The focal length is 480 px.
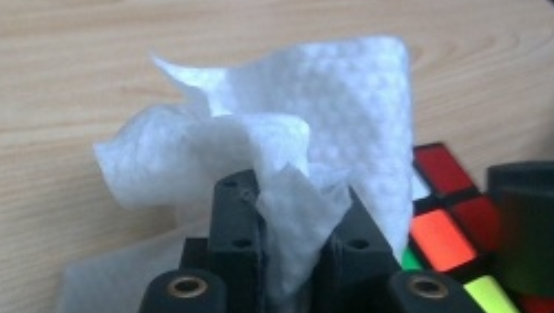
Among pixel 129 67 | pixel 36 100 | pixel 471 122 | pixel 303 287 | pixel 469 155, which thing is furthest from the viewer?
pixel 471 122

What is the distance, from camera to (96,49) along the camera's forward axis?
0.197 metres

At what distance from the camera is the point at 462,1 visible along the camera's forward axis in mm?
376

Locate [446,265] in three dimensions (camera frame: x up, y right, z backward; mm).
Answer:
(-25, 39, -113)

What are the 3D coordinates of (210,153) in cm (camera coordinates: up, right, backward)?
(0.1, -1.3, -9.4)

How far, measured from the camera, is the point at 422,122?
253 millimetres

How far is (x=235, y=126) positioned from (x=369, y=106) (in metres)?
0.024

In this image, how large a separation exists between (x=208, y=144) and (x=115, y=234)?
7.0 centimetres

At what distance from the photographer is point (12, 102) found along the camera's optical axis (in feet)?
0.537

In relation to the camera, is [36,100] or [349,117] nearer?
[349,117]

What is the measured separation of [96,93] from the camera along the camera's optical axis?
181mm

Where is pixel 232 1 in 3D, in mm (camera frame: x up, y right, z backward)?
(82, -24, -260)

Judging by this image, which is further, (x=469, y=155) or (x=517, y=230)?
(x=469, y=155)

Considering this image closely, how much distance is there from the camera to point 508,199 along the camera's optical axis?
11.1cm

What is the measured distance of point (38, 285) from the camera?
5.00 inches

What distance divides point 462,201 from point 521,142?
0.570 feet

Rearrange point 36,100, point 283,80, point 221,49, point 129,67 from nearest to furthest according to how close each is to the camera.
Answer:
point 283,80 → point 36,100 → point 129,67 → point 221,49

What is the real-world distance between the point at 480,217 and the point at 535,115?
0.209 metres

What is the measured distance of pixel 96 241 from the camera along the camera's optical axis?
0.142 m

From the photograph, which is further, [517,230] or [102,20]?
[102,20]

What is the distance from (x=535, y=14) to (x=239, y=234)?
0.426 metres

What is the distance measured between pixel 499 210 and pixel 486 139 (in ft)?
0.540

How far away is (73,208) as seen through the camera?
147mm
